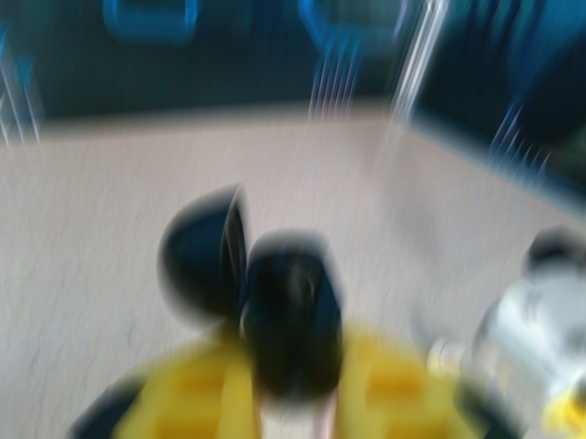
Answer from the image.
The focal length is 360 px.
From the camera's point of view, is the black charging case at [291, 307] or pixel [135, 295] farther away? pixel [135, 295]
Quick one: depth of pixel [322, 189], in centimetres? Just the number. 51.5
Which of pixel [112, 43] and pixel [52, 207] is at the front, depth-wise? pixel [52, 207]
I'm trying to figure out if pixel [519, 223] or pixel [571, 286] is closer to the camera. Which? pixel [571, 286]
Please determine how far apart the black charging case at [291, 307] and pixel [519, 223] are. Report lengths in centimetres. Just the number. 57.2
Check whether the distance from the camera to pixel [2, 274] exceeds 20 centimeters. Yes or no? yes
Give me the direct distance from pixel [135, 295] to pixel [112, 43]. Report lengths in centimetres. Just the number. 40.0
